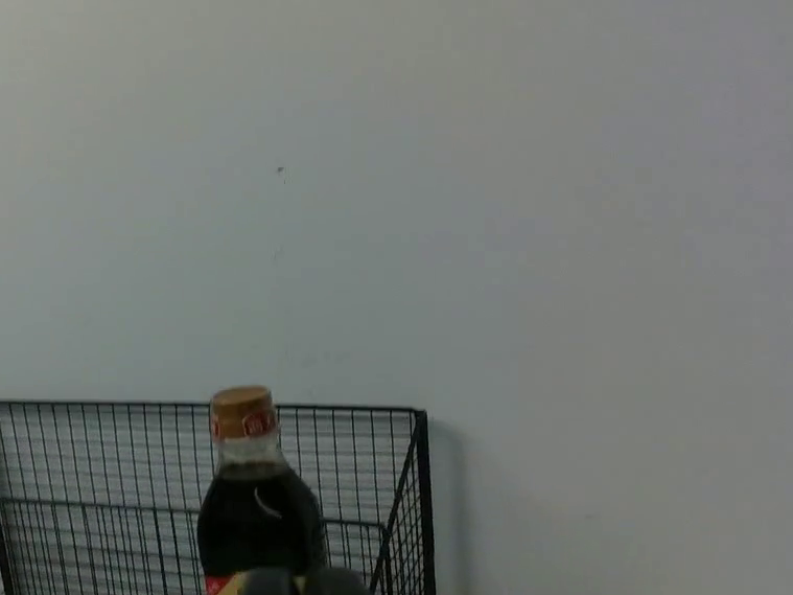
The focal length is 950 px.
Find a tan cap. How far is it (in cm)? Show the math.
Location: (243, 416)
Opposite edges: (211, 415), (274, 408)
Apparent span = √((274 − 211)² + (415 − 408)²) = 63 px
Real span ≈ 3.1 cm
Depth = focal length × real span / apparent span = 950 × 3.1 / 63 = 46.7 cm
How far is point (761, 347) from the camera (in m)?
0.510
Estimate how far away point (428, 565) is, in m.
0.613
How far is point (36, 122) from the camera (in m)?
0.631
